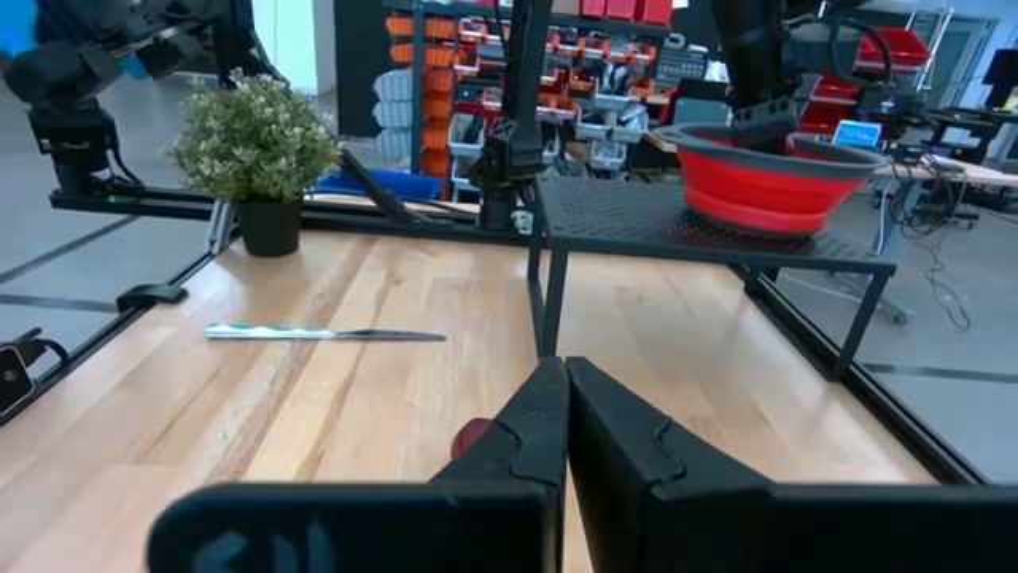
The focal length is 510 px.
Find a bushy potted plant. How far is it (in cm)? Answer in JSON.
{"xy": [252, 150], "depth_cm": 56.3}
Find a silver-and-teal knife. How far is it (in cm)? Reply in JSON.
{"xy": [225, 331], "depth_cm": 49.4}
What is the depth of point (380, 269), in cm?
66.6
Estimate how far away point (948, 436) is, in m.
1.812
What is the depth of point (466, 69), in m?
2.384
